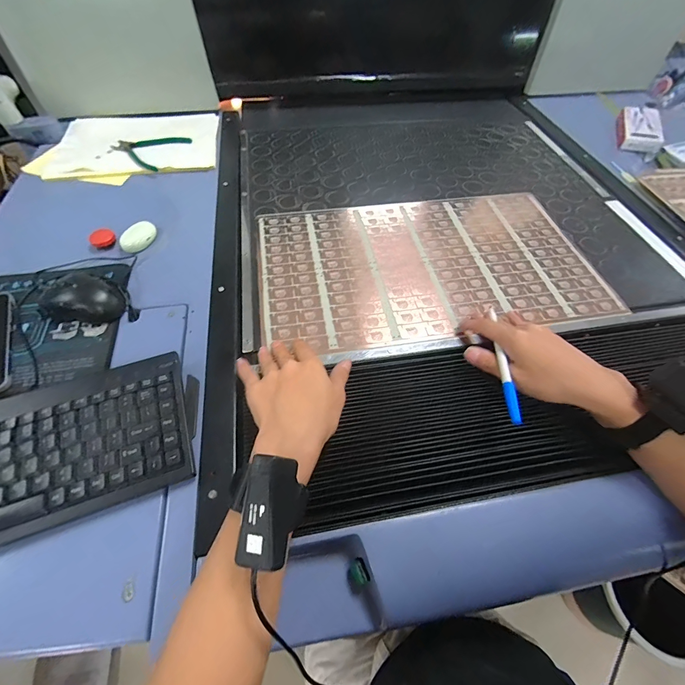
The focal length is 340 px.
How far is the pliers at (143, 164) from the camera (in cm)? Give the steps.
Edge pixels: (112, 149), (191, 143)
Real span parallel to the image plane ≈ 16.2 cm
Span in the image = √((191 − 112)² + (149 − 143)²) = 79 px
Distance from the camera = focal length × real span / span in the image = 340 × 16.2 / 79 = 69.7 cm
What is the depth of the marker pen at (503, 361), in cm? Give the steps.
Edge pixels: (491, 307), (517, 425)
Real span parallel to the image plane ≈ 13.6 cm
Span in the image = √((517 − 491)² + (425 − 307)²) = 121 px
Distance from the camera = focal length × real span / span in the image = 340 × 13.6 / 121 = 38.2 cm
